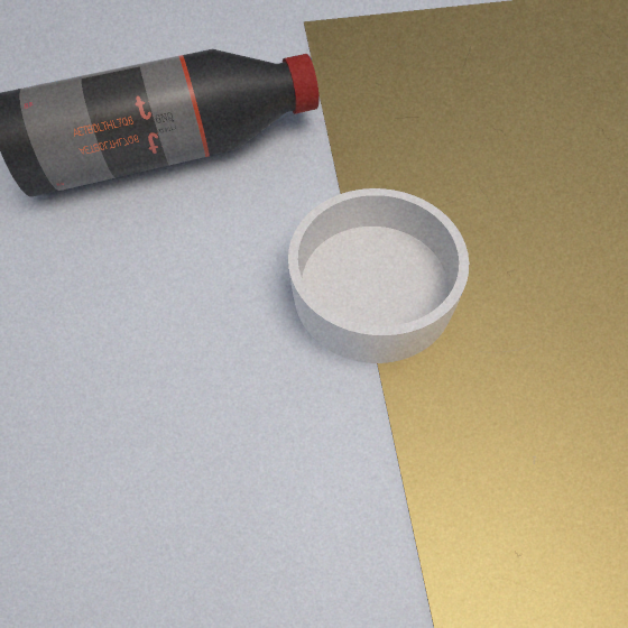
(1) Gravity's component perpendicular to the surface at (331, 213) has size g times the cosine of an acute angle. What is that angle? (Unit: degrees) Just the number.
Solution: 88
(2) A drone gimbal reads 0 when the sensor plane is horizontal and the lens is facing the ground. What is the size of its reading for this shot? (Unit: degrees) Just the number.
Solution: 30
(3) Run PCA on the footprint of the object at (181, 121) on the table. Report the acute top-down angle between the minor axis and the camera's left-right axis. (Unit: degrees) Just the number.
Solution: 75
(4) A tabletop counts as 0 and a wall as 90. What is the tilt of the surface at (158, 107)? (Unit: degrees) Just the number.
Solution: 43
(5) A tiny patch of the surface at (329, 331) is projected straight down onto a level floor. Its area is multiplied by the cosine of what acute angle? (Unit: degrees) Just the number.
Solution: 88
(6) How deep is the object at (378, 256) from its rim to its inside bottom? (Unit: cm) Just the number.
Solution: 2.2
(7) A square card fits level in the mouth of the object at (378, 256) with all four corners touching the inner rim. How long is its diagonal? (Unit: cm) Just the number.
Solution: 7.2
